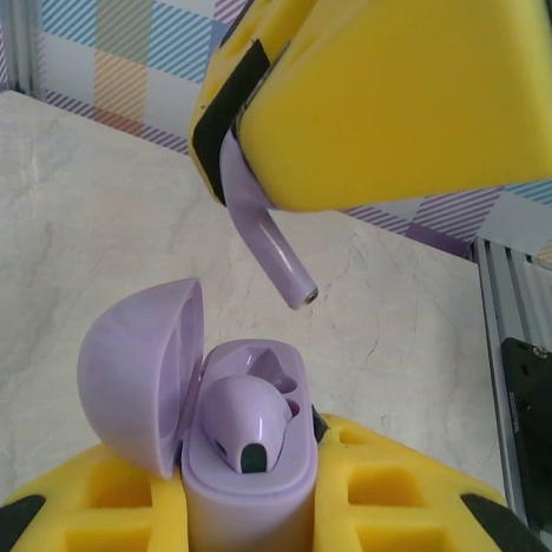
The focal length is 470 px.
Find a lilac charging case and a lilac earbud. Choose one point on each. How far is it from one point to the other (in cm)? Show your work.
Lilac charging case: pixel (145, 378), depth ~ 6.1 cm
Lilac earbud: pixel (245, 416), depth ~ 6.4 cm
Difference in the image plane ~ 1.5 cm
Depth difference = 6.4 - 6.1 = 0.3 cm
Total distance = sqrt(difference in the image plane**2 + depth difference**2) = sqrt(1.5**2 + 0.3**2) = 1.5 cm
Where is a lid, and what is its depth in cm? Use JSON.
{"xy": [140, 354], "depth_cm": 6.3}
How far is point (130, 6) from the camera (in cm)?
63.8
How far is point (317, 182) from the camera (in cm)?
6.3
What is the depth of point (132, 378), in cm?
6.1
